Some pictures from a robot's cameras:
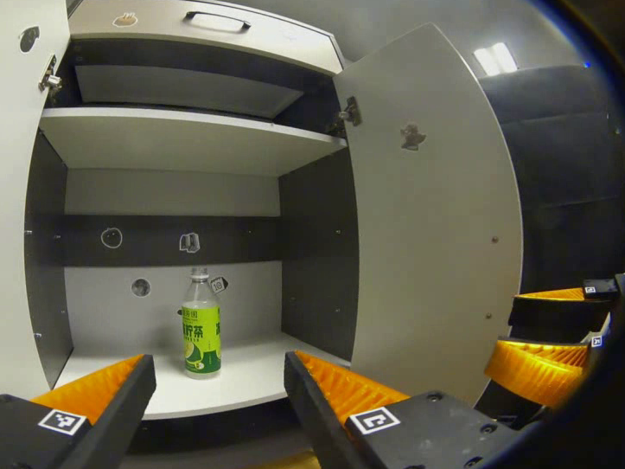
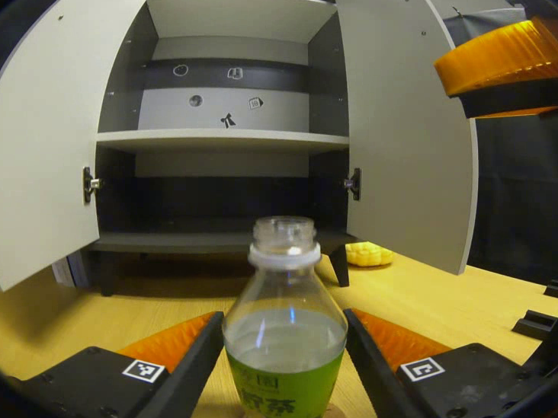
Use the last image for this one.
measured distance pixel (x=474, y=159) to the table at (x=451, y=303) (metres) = 0.352
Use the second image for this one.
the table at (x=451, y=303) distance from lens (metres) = 0.362
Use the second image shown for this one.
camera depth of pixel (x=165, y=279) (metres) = 0.488
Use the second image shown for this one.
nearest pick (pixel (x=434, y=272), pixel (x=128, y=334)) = pixel (x=128, y=334)
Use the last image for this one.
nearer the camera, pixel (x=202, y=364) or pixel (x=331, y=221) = pixel (x=202, y=364)
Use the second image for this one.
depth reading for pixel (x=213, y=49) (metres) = 0.581
